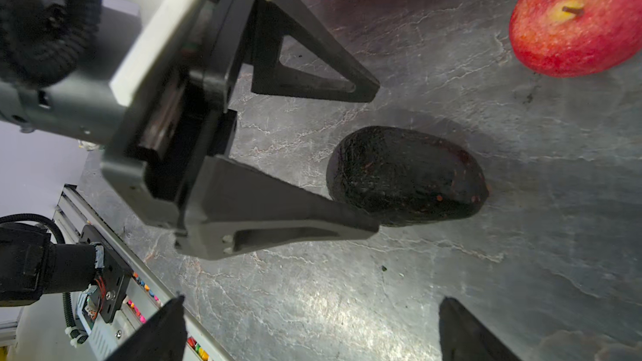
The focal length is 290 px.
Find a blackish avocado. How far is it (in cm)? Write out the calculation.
Position in the image: (400, 173)
Opposite edges: (327, 167), (488, 191)
Size in pixels = √((488 - 327)² + (191 - 167)²) = 163 px
Real size ≈ 8.8 cm
Depth = focal length · real size / size in pixels = 290 · 8.8 / 163 = 15.7 cm
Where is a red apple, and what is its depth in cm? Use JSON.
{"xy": [590, 10], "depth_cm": 12.6}
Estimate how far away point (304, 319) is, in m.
0.23
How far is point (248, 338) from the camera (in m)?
0.25
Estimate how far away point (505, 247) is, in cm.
16.3
